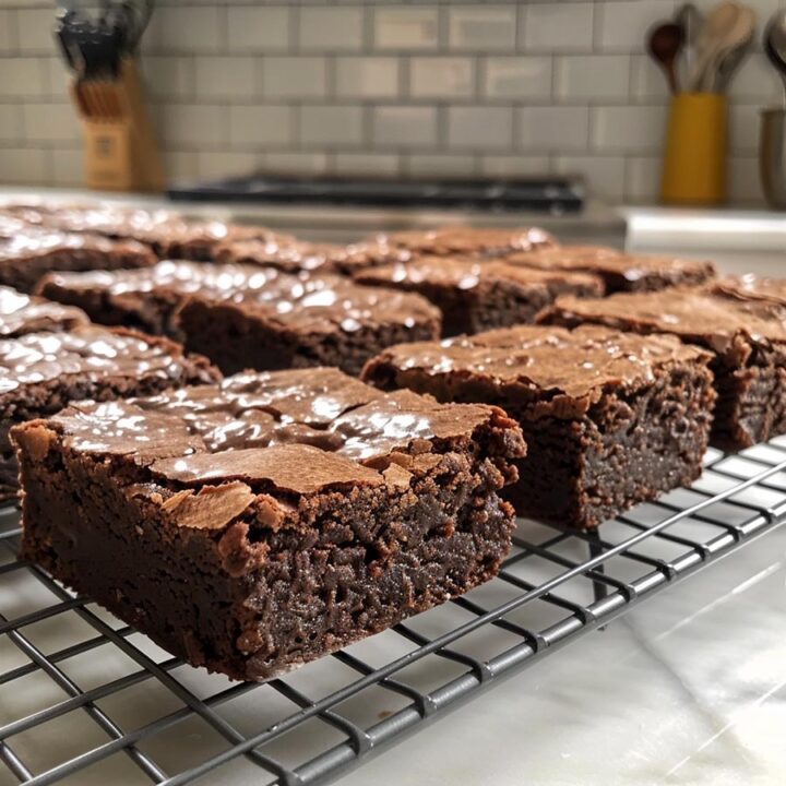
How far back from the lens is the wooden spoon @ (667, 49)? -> 2.61 meters
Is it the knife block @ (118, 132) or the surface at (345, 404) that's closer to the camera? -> the surface at (345, 404)
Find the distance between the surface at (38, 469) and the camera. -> 1.46 meters
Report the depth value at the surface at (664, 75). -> 2.66 meters
